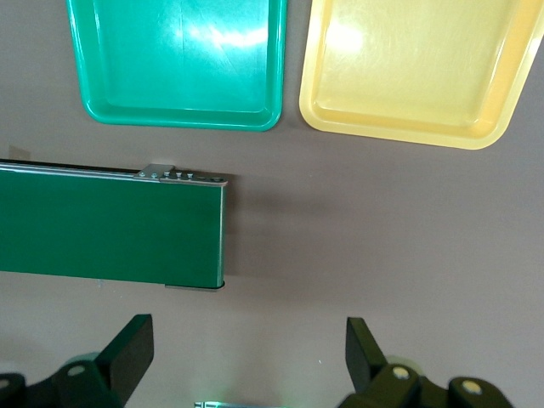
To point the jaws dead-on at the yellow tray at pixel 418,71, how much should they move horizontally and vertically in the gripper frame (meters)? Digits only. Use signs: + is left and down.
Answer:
-0.195, -0.198
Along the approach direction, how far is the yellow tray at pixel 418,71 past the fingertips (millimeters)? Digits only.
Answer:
270
